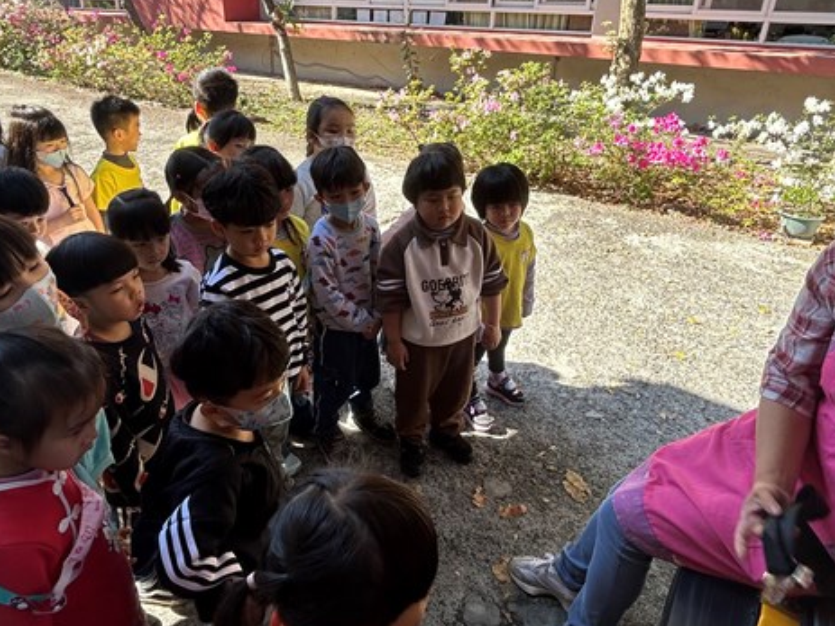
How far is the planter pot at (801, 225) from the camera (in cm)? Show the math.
Edges: (779, 221), (821, 226)
Real size ~ 35.0 cm
Size in pixels = sqrt((821 - 779)**2 + (226 - 221)**2) = 42 px
Focal length ~ 610 px
Distance = focal length * real size / size in pixels = 610 * 35.0 / 42 = 508.3 cm
